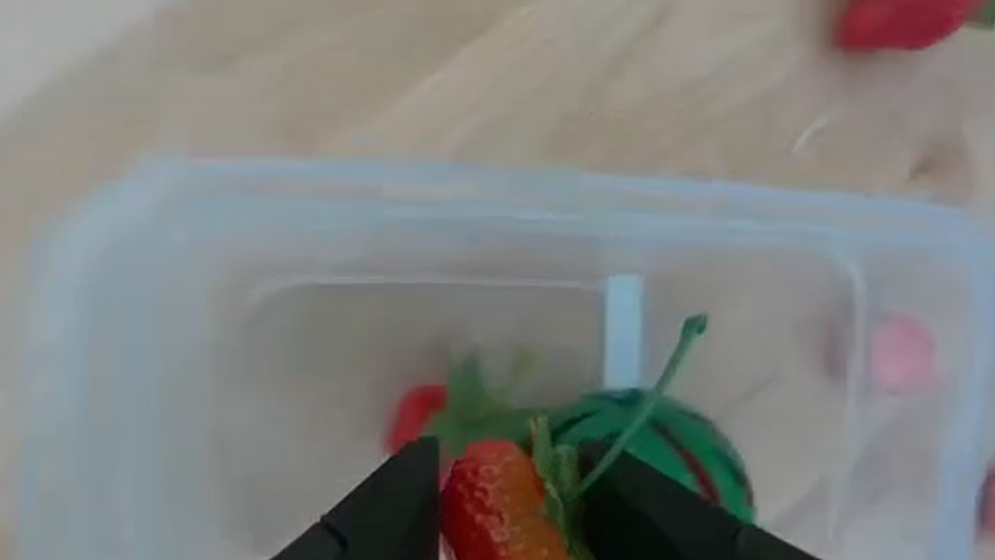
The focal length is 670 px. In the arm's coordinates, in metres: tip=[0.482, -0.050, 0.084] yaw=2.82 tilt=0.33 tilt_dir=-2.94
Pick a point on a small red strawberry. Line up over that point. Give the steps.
Small red strawberry: at (423, 401)
Going straight down, the gripper lands at: (516, 471)
Gap right in the image: about 0.005 m, after correcting for the viewing angle (in raw pixels, the point is left of the landing spot)
Gap up in the image: about -0.008 m, after correcting for the viewing angle (in raw pixels, the point is above the landing spot)
Image right, in the arm's axes = (cos(yaw), sin(yaw)) = (cos(2.82), sin(2.82)) = (-0.949, 0.316)
Image up, in the arm's axes = (-sin(yaw), cos(yaw)) = (-0.316, -0.949)
Move = gap right * image right + gap up * image up = 0.005 * (-0.949, 0.316) + (-0.008) * (-0.316, -0.949) = (-0.002, 0.009) m
New position = tip + move = (0.482, -0.050) + (-0.002, 0.009) = (0.480, -0.041) m
Distance to move = sqrt((-0.002)^2 + 0.009^2) = 0.009 m
Lined up before moving (within 0.02 m)? 0.009 < 0.02, so yes
